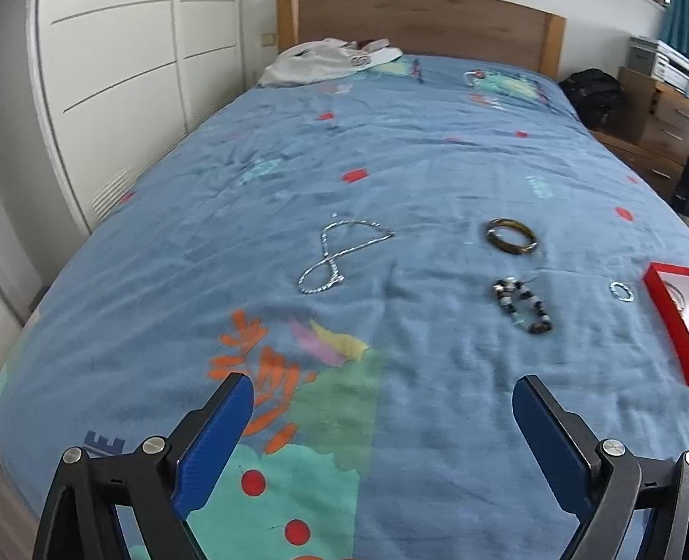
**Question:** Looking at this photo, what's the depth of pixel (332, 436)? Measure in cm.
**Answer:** Maybe 25.2 cm.

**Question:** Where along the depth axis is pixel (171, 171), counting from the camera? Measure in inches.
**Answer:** Close to 25.4 in.

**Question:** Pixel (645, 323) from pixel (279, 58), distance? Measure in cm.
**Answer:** About 163.6 cm, straight-line.

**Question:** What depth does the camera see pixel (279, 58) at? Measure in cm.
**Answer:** Its depth is about 127.5 cm.

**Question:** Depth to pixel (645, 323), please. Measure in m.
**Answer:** Maybe 0.288 m.

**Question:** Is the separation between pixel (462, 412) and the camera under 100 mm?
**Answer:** no

